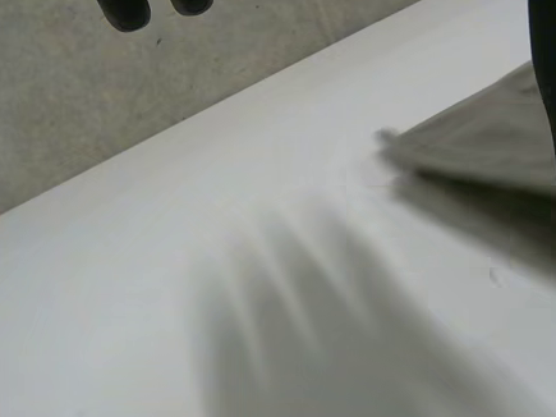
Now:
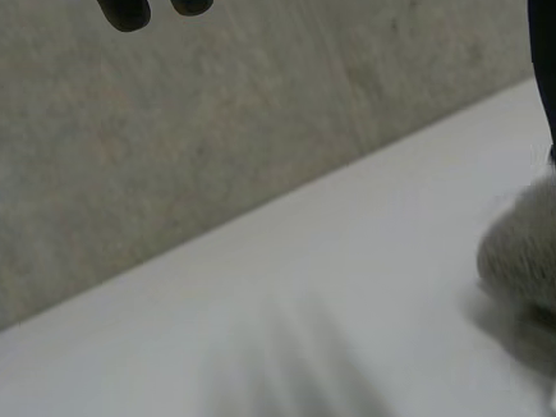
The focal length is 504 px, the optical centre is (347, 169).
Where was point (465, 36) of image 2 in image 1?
out of view
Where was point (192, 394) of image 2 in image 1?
[160, 252]
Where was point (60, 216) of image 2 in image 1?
[17, 112]
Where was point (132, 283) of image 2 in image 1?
[99, 175]
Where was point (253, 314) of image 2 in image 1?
[218, 183]
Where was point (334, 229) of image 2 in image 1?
[298, 108]
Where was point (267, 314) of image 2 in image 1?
[232, 181]
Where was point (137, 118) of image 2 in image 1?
[87, 5]
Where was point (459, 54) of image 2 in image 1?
out of view
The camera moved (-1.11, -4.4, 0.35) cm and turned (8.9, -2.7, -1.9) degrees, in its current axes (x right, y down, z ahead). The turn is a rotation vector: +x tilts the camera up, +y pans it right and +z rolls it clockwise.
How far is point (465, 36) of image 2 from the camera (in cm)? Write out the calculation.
Same point in image 1: out of view, so can't triangulate
Depth by eye ≈ 74.1 cm
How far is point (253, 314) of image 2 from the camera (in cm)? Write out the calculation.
Same point in image 1: (218, 183)
Lens distortion: small
Corrected for the turn = (218, 183) rotated by (-8.9, 2.7, 1.9) degrees = (240, 258)
Shift in y = 258 - 314 = -56 px
Pixels from centre = 258 - 169 = 89 px
Depth = (focal length × move down - pixels from centre × move ahead) / shift = (504 × (-4.4) - 89 × 0.35) / (-56) = (-2217.6 - 31.15) / (-56) = -2248.75 / (-56) = 40.2 cm
